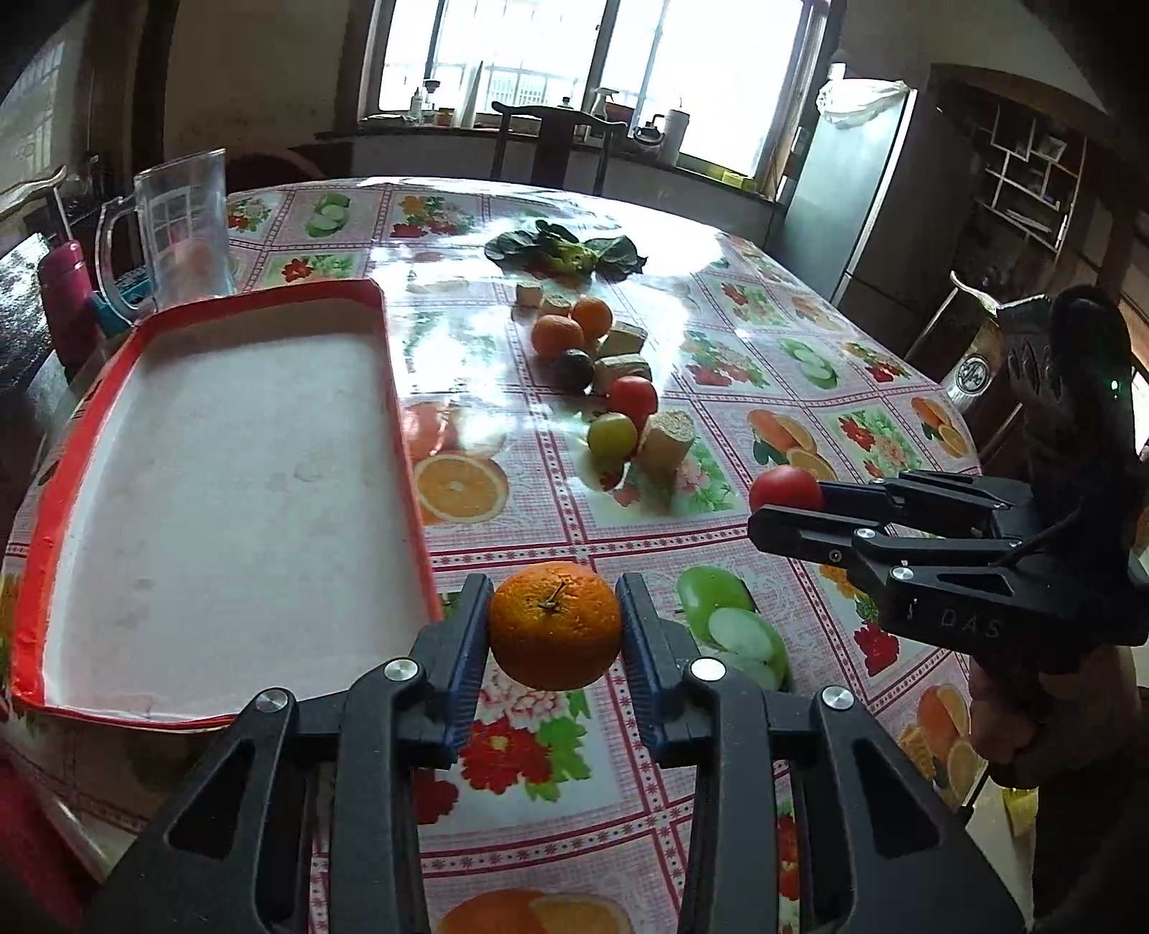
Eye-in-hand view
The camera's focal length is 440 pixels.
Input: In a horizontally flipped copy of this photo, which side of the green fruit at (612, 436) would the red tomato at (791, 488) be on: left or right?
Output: left
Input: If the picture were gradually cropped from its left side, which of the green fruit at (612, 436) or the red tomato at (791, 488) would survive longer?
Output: the red tomato
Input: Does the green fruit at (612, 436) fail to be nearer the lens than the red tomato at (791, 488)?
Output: yes
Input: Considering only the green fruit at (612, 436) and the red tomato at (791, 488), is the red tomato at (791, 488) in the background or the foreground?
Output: the foreground
